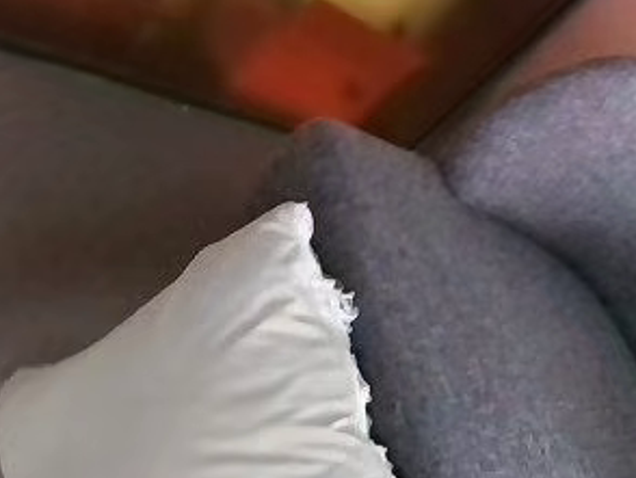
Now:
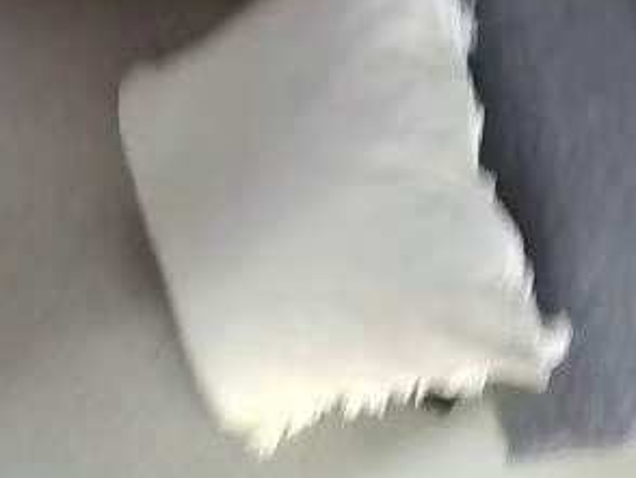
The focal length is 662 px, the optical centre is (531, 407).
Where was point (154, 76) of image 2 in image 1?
[34, 385]
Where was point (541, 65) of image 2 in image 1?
[420, 337]
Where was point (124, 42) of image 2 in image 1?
[7, 351]
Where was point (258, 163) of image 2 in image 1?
[136, 464]
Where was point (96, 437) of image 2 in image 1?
out of view
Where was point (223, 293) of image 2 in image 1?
out of view
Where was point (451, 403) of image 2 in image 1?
out of view
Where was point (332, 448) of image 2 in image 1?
out of view
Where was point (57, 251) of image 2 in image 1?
out of view
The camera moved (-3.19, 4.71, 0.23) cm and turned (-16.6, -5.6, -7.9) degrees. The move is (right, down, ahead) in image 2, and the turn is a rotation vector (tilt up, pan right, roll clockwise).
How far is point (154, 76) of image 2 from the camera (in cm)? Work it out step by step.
Match in image 1: (34, 385)
Lens distortion: small
Corrected for the turn = (34, 385) rotated by (16.6, 5.6, 7.9) degrees = (121, 128)
Parallax in y = 128 - 76 = 52 px
Pixels from centre = 128 - 407 = -279 px
Depth = (focal length × move down - pixels from centre × move ahead) / parallax = (662 × 4.71 - (-279) × 0.23) / 52 = (3118.02 - (-64.17)) / 52 = 3182.19 / 52 = 61.2 cm
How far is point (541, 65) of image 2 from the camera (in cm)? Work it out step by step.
Match in image 1: (420, 337)
Lens distortion: small
Corrected for the turn = (420, 337) rotated by (16.6, 5.6, 7.9) degrees = (505, 122)
Parallax in y = 122 - 65 = 57 px
Pixels from centre = 122 - 407 = -285 px
Depth = (focal length × move down - pixels from centre × move ahead) / parallax = (662 × 4.71 - (-285) × 0.23) / 57 = (3118.02 - (-65.55)) / 57 = 3183.57 / 57 = 55.9 cm
